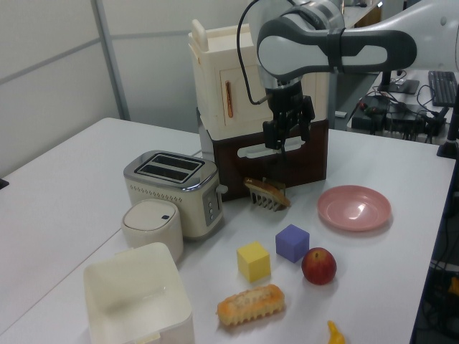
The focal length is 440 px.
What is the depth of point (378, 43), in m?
0.63
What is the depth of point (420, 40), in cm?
61.7
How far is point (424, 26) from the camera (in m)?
0.61
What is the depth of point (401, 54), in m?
0.63
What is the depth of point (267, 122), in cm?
90.6
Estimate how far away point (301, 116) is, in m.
0.95
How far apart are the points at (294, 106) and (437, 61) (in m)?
0.32
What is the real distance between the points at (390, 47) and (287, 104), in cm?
29.2
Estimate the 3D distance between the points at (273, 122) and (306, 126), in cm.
12.0
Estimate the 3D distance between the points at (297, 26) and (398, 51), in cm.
16.6
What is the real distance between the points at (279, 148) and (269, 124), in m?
0.07
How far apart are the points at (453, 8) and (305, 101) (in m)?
0.40
